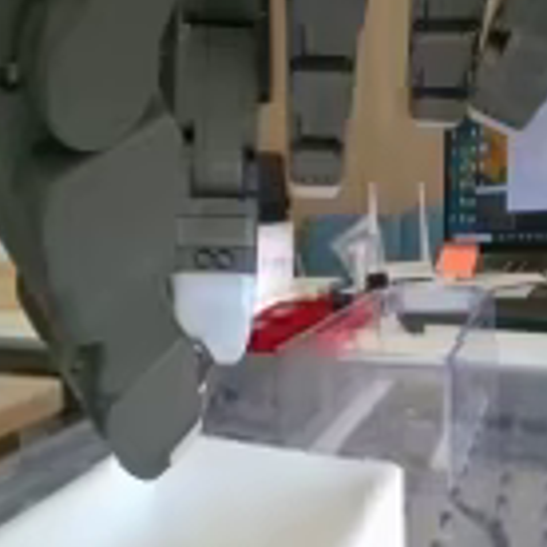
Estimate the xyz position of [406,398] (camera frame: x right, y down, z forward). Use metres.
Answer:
(0.073, 0.052, 0.296)

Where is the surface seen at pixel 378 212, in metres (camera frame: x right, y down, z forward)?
(0.559, -0.246, 2.858)

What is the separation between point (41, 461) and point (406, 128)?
264.2cm

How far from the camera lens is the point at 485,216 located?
1.10m

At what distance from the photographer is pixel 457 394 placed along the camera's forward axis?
0.30 metres

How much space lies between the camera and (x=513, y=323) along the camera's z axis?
2.898ft

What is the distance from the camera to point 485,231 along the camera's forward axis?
110.2 cm

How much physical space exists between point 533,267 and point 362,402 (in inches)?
46.31

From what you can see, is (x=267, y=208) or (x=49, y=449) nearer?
(x=49, y=449)

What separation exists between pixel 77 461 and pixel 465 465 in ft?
0.85

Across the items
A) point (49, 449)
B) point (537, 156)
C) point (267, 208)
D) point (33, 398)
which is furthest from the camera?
point (267, 208)

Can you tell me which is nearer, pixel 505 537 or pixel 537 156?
pixel 505 537

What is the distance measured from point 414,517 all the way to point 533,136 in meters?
0.94

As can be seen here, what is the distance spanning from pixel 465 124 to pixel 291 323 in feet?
1.68

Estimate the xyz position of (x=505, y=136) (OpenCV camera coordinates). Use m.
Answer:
(0.475, -0.211, 1.084)

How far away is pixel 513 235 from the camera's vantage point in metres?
1.07

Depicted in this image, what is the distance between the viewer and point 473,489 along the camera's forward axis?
0.29 metres

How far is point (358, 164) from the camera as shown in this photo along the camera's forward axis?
292.8 centimetres

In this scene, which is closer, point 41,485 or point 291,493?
point 291,493

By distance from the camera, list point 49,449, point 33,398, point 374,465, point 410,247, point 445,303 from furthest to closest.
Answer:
point 410,247 → point 33,398 → point 445,303 → point 49,449 → point 374,465

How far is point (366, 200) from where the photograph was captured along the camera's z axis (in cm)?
291.7

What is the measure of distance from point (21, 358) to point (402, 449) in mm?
978

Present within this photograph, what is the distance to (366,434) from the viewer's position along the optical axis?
0.32 metres
